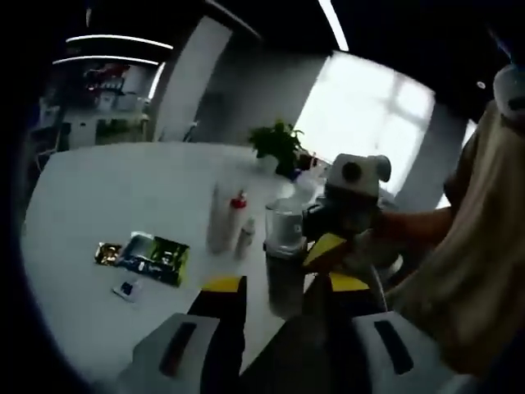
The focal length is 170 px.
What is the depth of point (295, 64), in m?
2.176
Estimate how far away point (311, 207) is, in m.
0.215
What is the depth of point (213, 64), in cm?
199.8
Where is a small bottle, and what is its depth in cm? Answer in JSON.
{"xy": [247, 233], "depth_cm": 37.0}
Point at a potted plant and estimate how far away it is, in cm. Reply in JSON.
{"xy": [276, 141], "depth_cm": 103.9}
